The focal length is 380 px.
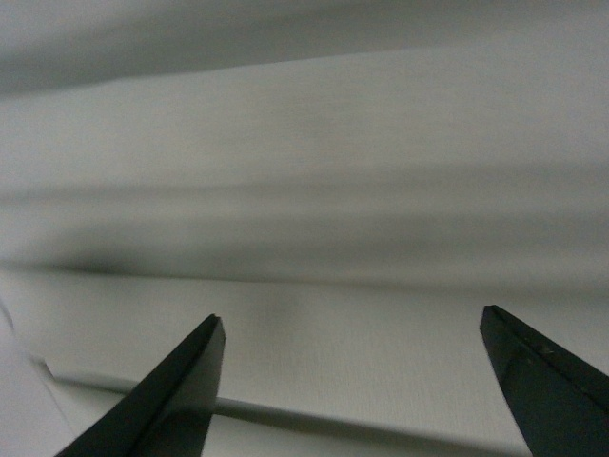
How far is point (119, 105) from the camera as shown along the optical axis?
206mm

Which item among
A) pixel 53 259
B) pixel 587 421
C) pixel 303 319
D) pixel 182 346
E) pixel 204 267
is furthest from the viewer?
pixel 53 259

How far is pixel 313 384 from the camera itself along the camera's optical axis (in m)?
0.202

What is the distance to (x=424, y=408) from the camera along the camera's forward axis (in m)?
0.181

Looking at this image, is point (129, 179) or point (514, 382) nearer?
point (514, 382)

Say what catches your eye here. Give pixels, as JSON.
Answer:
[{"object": "curtain", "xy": [305, 143]}]

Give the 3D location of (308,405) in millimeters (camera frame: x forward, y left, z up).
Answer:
(205, -2, -93)

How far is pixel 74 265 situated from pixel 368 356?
0.248 m

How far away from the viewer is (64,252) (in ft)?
1.001

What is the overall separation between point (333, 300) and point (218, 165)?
3.91 inches

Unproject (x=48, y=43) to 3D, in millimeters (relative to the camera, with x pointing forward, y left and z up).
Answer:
(221, 152, 112)

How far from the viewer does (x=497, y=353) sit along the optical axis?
9.2cm

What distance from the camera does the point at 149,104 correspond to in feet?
0.655

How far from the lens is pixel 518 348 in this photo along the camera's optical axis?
0.271 ft

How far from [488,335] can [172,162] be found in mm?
181

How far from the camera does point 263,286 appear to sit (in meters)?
0.228

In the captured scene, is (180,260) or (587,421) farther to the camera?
(180,260)
